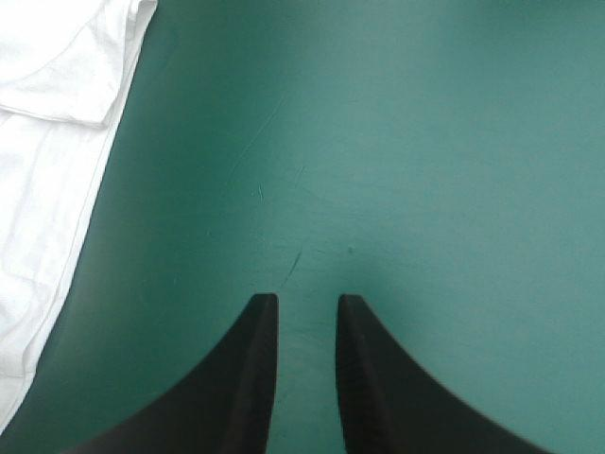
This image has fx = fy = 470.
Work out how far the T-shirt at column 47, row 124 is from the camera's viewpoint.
0.361 m.
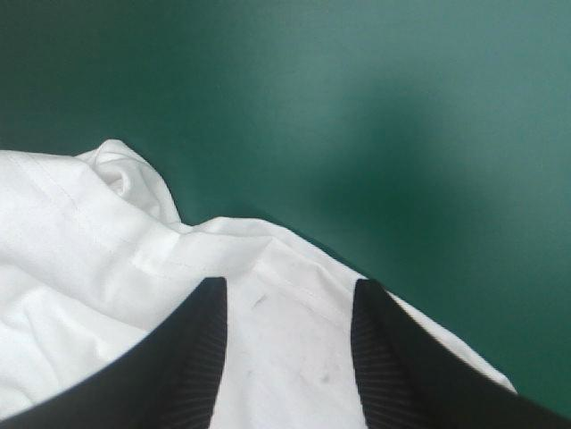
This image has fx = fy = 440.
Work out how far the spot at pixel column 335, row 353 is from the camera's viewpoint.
0.204 m.
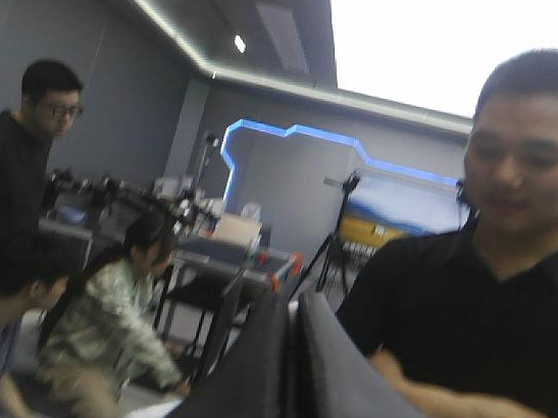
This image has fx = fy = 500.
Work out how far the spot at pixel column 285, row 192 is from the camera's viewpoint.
4.147 m.
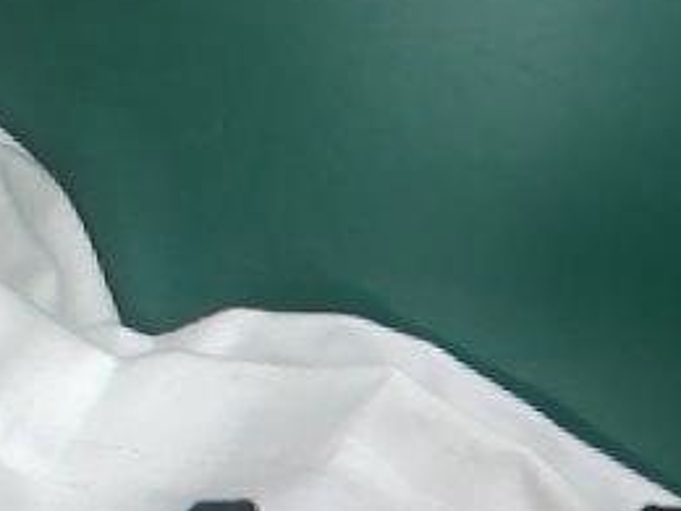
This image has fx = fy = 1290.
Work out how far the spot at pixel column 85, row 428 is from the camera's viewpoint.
0.210 m.
